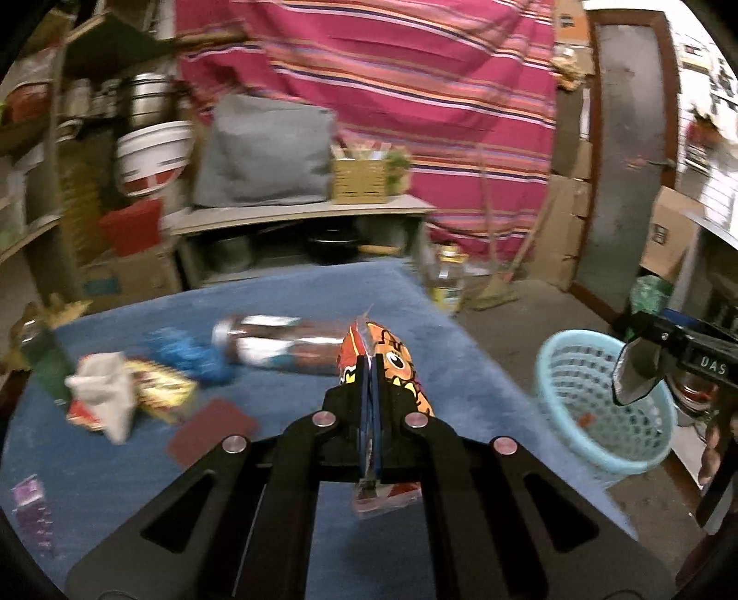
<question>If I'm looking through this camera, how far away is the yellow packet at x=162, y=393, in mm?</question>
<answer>228 mm.</answer>
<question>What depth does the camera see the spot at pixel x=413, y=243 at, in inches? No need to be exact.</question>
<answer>35 in.</answer>
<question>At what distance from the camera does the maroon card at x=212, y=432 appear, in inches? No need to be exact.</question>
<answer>8 in.</answer>
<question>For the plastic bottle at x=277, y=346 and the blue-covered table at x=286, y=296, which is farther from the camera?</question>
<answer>The blue-covered table.</answer>
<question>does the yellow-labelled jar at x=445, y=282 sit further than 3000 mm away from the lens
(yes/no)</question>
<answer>No.</answer>
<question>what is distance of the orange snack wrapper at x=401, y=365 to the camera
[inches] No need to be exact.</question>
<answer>6 in.</answer>
